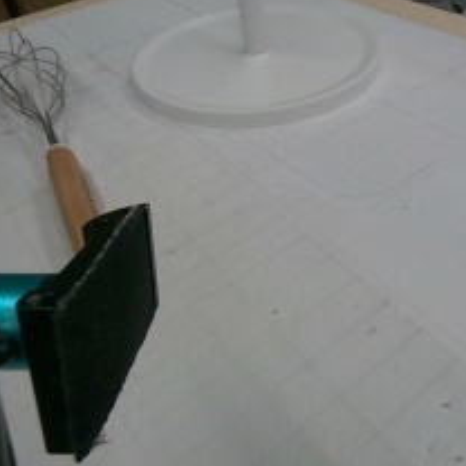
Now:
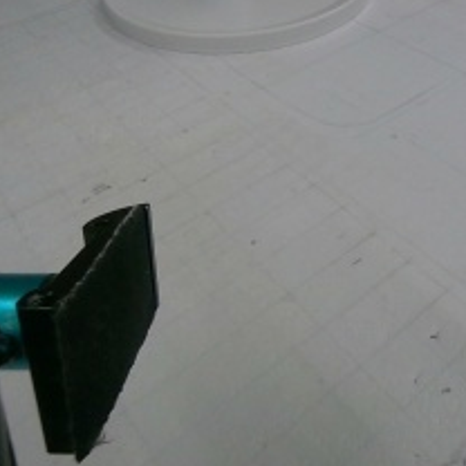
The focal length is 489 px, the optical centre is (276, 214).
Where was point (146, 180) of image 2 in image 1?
[174, 252]
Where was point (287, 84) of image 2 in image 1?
[304, 156]
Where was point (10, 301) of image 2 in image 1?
on the gripper
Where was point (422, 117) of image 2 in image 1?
[430, 188]
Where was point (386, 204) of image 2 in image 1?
[398, 274]
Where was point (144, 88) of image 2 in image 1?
[171, 161]
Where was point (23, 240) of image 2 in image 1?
hidden
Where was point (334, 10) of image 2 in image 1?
[346, 85]
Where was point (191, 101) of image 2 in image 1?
[215, 174]
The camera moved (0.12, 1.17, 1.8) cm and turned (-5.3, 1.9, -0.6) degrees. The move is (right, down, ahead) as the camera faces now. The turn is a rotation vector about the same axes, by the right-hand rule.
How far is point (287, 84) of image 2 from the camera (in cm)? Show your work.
Match in image 1: (304, 156)
Lens distortion: small
With the camera's turn undone = (304, 156) rotated by (5.3, -1.9, 0.6) degrees = (289, 110)
Shift in y = 110 - 84 = 26 px
Pixels from centre = 110 - 214 = -104 px
Depth = (focal length · move down - pixels from centre · move ahead) / shift = (489 · 1.17 - (-104) · 1.8) / 26 = (572.13 - (-187.2)) / 26 = 759.33 / 26 = 29.2 cm
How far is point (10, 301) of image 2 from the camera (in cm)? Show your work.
Match in image 1: it moves with the camera, so can't triangulate
Depth by eye ≈ 7.5 cm
